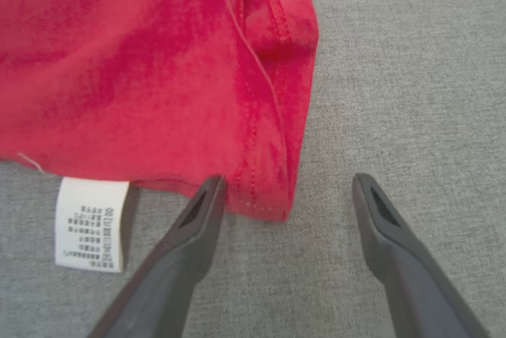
### the care label how wide
(in mm) A rough figure will do. Just the number.
26

### What's the z-distance of the care label from the camera in mm? A rough figure will do. Just the number.
115

